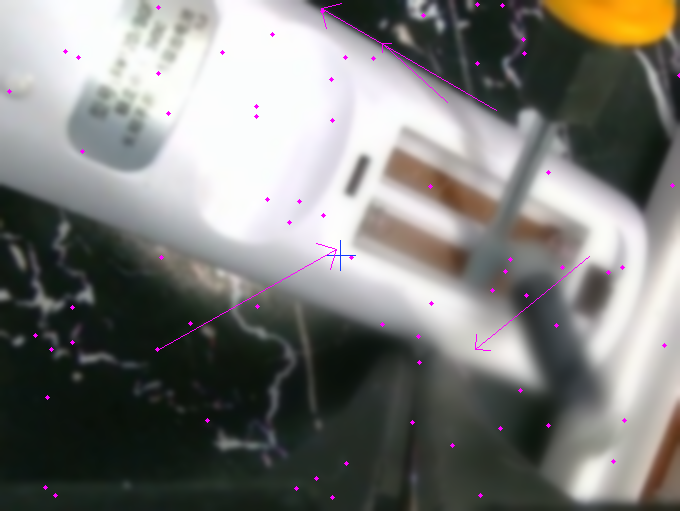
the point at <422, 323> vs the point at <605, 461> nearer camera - The point at <422, 323>
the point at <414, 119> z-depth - 12.5 centimeters
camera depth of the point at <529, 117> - 15.7 centimeters
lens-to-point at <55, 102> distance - 10.6 centimeters
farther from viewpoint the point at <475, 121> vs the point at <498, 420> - The point at <498, 420>
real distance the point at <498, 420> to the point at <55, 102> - 11.0 centimeters
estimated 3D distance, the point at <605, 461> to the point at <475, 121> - 8.0 centimeters
